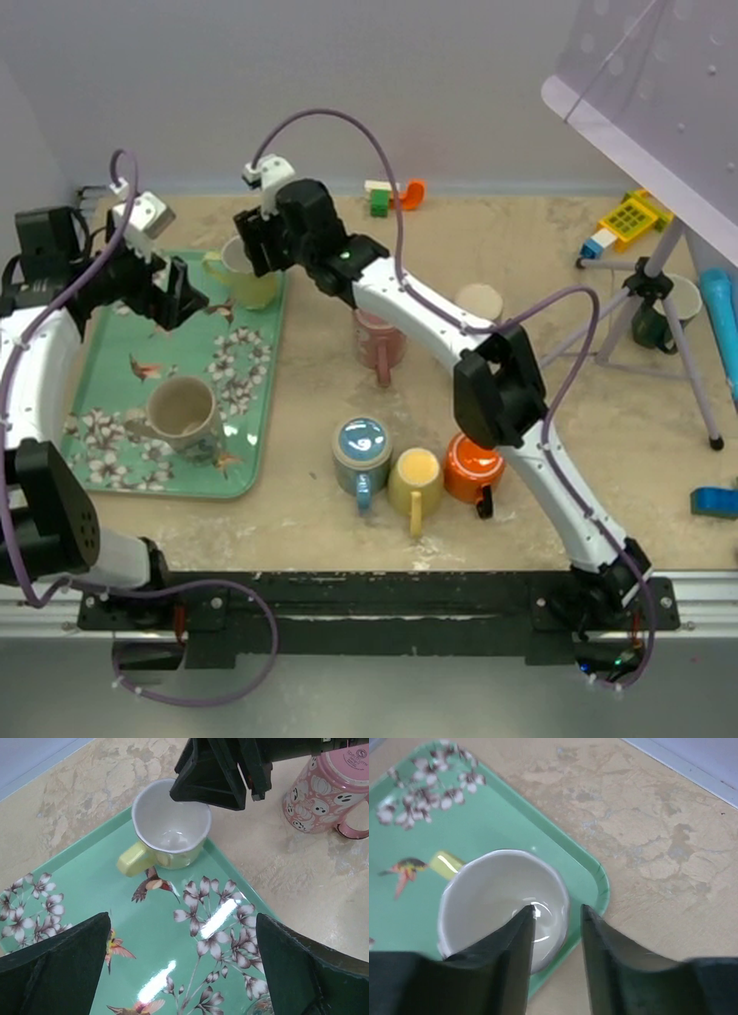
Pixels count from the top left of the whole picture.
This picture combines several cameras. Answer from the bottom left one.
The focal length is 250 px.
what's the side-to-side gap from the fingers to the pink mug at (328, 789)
0.164 metres right
